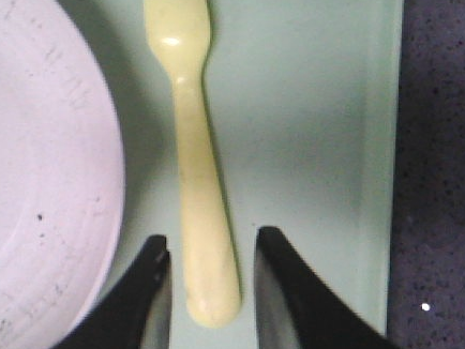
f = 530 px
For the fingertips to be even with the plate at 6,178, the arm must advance 10 centimeters.
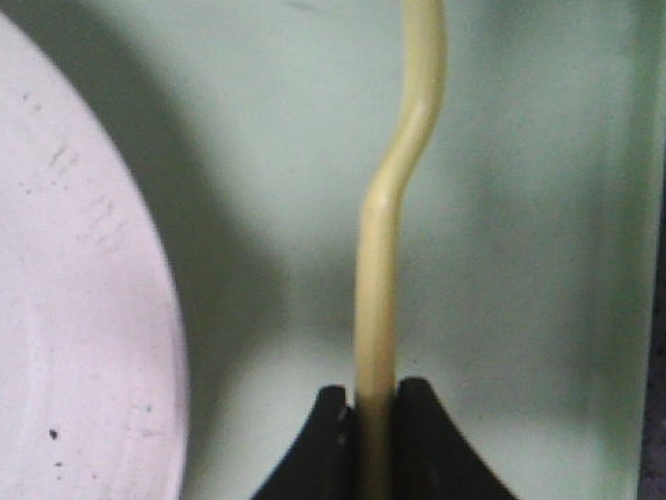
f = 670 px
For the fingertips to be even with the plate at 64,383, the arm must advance 4 centimeters.
